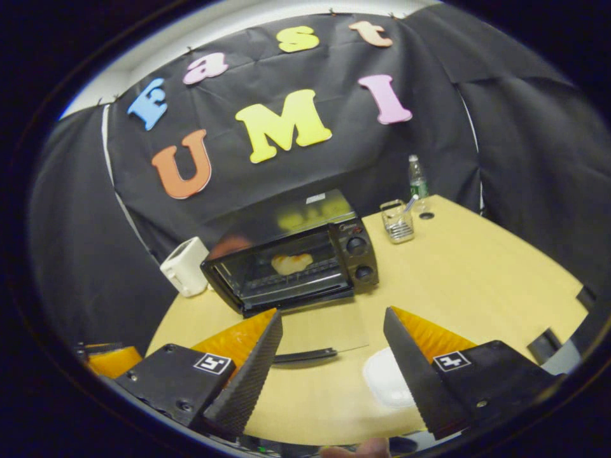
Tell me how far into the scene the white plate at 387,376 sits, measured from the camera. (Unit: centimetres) 20.2
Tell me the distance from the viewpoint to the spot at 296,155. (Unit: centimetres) 79.8
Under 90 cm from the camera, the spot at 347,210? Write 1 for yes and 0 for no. 1
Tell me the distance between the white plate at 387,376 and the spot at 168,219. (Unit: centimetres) 95.6
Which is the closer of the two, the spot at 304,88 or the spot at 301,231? spot at 301,231
